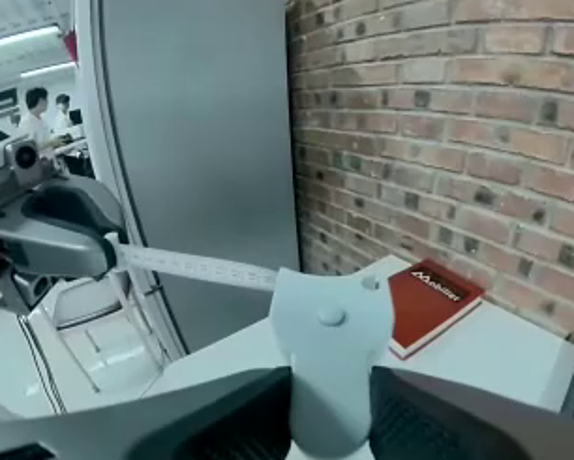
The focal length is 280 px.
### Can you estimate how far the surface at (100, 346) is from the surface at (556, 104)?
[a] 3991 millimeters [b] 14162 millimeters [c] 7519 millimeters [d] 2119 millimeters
[d] 2119 millimeters

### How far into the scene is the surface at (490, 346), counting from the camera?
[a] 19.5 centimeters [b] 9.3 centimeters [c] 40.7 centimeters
[c] 40.7 centimeters

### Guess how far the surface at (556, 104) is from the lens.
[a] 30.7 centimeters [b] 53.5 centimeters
[a] 30.7 centimeters

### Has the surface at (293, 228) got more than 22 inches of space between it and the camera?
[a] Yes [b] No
[a] Yes

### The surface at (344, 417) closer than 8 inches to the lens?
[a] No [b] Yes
[b] Yes

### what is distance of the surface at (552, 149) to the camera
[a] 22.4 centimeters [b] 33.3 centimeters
[b] 33.3 centimeters

